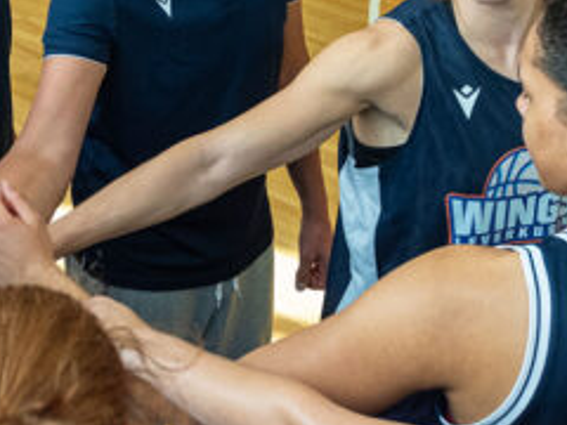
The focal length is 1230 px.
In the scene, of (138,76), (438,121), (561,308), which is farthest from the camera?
(138,76)

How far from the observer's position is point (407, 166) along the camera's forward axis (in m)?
2.43

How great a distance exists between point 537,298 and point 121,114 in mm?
1322

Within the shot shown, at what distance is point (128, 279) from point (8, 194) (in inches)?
31.2

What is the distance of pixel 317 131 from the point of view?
8.07 ft

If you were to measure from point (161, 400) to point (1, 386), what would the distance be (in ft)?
1.67

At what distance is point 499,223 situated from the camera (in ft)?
7.96

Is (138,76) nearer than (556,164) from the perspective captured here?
No

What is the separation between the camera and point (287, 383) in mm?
1754

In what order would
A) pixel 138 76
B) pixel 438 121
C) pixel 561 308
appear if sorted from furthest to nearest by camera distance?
1. pixel 138 76
2. pixel 438 121
3. pixel 561 308

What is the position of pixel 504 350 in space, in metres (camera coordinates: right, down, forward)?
(0.30, 0.19, 1.81)

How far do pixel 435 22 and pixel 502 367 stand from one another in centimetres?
84

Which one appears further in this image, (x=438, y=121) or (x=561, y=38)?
(x=438, y=121)

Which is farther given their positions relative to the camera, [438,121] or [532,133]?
[438,121]

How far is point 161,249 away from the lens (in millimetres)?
2920

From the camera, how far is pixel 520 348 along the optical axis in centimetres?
181

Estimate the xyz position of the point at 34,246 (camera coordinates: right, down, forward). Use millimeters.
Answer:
(-433, 61, 2112)

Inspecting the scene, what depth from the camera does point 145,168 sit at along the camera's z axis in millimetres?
2447

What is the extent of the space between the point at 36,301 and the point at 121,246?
166 centimetres

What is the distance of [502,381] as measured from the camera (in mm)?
1830

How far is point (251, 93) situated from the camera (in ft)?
9.76

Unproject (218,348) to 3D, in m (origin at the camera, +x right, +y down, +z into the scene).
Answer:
(-0.17, 0.35, 3.16)

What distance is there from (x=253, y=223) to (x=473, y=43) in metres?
0.84
